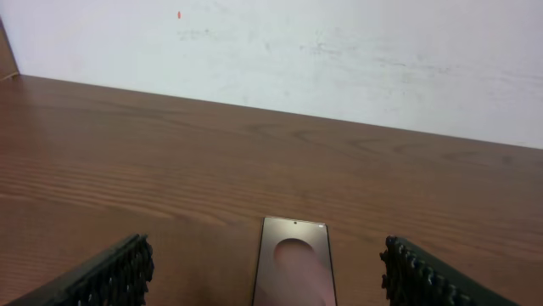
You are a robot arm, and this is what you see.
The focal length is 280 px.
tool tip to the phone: 0.201 m
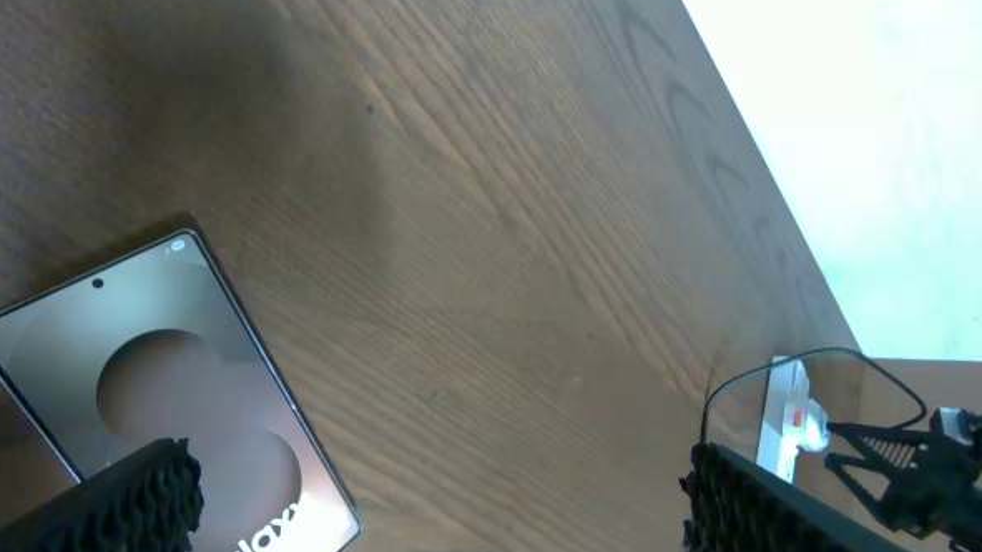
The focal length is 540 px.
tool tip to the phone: 0.158 m
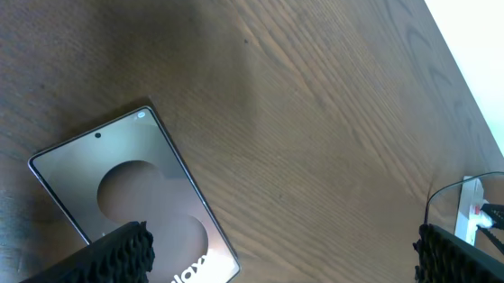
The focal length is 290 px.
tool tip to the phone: 0.159 m
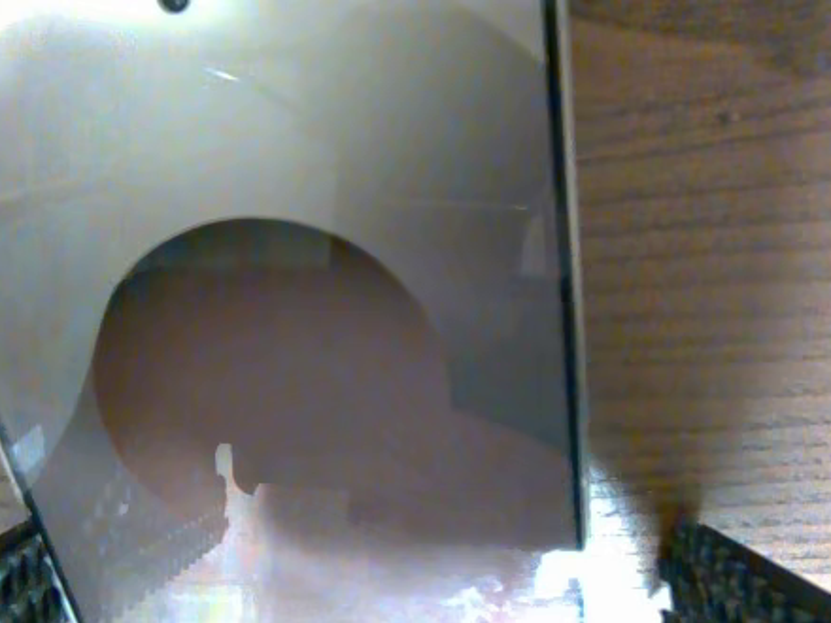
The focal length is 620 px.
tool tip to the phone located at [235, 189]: 0.059 m
